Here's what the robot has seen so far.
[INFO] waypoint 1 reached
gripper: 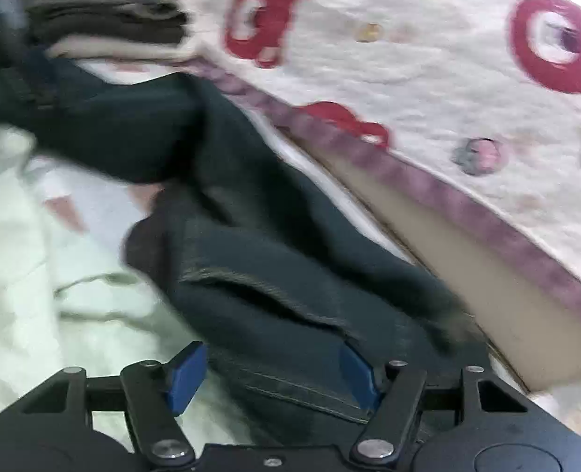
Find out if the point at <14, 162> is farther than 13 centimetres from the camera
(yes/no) yes
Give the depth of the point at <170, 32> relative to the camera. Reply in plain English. The distance from the camera to the point at <170, 32> comes out to 61.6 centimetres.
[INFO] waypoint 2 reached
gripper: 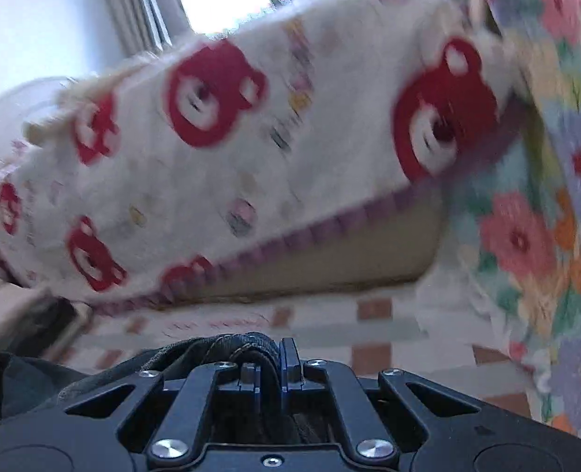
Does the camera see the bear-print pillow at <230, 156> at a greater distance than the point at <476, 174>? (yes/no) yes
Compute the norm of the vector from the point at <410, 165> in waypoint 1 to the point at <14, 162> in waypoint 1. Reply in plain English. Going straight from the point at <410, 165> in waypoint 1 to the point at <14, 162> in waypoint 1 covers 52.2 centimetres.
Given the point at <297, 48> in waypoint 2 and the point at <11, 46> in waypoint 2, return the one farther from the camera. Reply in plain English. Of the pair the point at <297, 48> in waypoint 2 and the point at <11, 46> in waypoint 2, the one farther out is the point at <11, 46> in waypoint 2.
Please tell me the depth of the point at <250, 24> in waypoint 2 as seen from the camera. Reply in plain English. The depth of the point at <250, 24> in waypoint 2 is 59.8 centimetres.
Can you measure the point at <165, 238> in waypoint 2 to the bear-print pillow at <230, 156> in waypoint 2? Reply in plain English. Straight-line distance, the point at <165, 238> in waypoint 2 to the bear-print pillow at <230, 156> in waypoint 2: 27.2 centimetres.
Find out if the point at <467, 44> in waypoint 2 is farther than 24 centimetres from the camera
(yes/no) yes
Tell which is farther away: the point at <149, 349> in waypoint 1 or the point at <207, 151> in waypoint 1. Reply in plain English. Of the point at <149, 349> in waypoint 1 and the point at <207, 151> in waypoint 1, the one with the larger depth is the point at <207, 151> in waypoint 1.
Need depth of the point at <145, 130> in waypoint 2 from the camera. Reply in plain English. Along the camera's viewing axis, the point at <145, 130> in waypoint 2 is 71.5 centimetres out.
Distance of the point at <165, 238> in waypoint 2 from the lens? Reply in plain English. The camera sees the point at <165, 238> in waypoint 2 at a depth of 80.1 centimetres.
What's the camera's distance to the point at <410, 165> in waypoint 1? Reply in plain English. The camera sees the point at <410, 165> in waypoint 1 at a depth of 51.8 centimetres.
